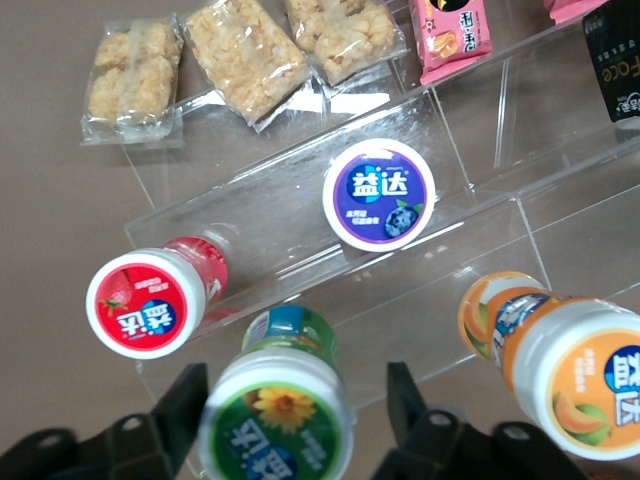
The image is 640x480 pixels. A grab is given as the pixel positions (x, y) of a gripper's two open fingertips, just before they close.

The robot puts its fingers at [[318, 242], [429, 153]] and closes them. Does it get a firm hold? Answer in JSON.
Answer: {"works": true}

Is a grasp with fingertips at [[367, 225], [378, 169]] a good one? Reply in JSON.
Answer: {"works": false, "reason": "too_narrow"}

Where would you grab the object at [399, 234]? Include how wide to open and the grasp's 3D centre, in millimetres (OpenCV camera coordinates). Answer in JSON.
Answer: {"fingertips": [[371, 127], [371, 266]], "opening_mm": 77, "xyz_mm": [26, -24, 214]}

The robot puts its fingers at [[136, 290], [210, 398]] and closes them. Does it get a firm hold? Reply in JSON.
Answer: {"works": false, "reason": "finger_hits_object"}

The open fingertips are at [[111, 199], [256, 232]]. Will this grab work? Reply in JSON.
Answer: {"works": false, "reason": "misses"}

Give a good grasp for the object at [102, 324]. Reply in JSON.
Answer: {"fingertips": [[127, 234], [203, 347]]}

